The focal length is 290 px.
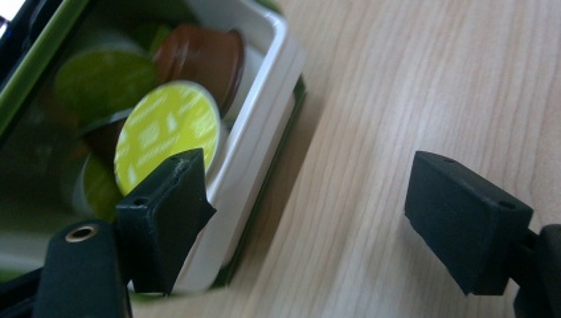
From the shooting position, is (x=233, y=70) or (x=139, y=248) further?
(x=233, y=70)

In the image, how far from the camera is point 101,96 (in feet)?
0.460

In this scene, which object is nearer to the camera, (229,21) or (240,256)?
(229,21)

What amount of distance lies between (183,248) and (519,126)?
0.131 meters

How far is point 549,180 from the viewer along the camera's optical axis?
10.0 centimetres

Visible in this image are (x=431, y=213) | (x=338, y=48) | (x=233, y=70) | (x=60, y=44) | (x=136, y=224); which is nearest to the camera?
(x=136, y=224)

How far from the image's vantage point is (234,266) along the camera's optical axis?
17.6 cm

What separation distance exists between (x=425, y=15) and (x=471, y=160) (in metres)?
0.096

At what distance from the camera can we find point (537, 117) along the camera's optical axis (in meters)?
0.110

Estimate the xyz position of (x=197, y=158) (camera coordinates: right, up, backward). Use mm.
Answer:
(-25, 0, -87)

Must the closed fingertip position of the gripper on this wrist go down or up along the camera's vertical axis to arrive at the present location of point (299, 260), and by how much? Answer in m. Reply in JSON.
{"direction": "down", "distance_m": 0.045}

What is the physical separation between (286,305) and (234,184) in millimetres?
70

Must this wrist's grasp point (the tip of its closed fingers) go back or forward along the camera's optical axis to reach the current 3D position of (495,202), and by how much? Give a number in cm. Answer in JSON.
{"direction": "back", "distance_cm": 4.9}

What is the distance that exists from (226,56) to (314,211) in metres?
0.092

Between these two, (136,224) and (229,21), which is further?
(229,21)

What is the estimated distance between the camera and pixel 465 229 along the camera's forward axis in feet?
0.237

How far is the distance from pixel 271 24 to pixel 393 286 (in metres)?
0.128

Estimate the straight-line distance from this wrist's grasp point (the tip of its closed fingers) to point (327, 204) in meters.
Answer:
0.046

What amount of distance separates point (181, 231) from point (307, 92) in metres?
0.149

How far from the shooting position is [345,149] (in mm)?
161

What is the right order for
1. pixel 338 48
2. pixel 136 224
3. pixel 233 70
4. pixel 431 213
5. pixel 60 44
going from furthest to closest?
pixel 338 48 > pixel 233 70 > pixel 60 44 > pixel 431 213 > pixel 136 224

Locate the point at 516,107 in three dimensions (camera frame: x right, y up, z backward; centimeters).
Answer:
(9.6, 2.1, -11.6)

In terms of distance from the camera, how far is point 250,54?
14.9cm

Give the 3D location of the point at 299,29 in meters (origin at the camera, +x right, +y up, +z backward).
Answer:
(0.016, 0.109, -0.242)

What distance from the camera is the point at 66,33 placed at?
0.360 ft

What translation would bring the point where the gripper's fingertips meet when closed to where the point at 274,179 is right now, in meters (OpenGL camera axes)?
(-0.014, -0.006, -0.073)

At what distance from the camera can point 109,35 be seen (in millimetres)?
144
